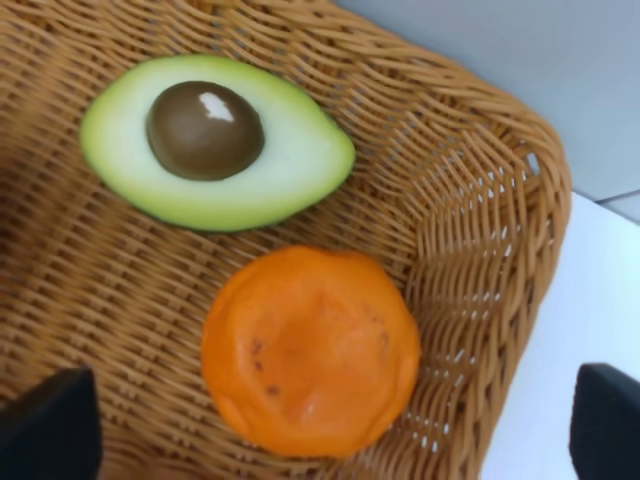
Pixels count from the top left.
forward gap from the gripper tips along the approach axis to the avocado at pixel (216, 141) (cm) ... 9.7
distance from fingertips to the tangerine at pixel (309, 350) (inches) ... 2.7
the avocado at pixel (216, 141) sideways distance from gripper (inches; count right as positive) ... -1.5
